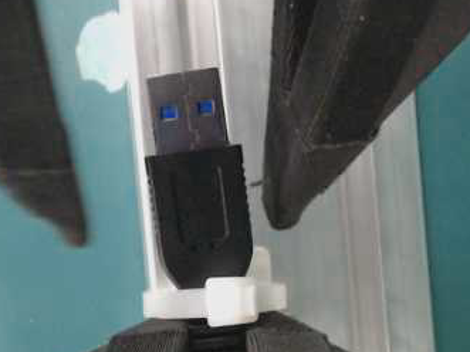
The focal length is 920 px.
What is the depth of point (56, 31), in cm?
21.3
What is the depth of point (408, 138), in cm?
20.1
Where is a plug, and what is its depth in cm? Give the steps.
Position in the image: (200, 212)
Edges: (183, 73), (208, 277)
Span in the image = √((208 - 183)² + (277 - 73)²) = 206 px
Real span ≈ 3.4 cm
Depth = focal length × real span / span in the image = 920 × 3.4 / 206 = 15.2 cm
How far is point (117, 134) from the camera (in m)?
0.21
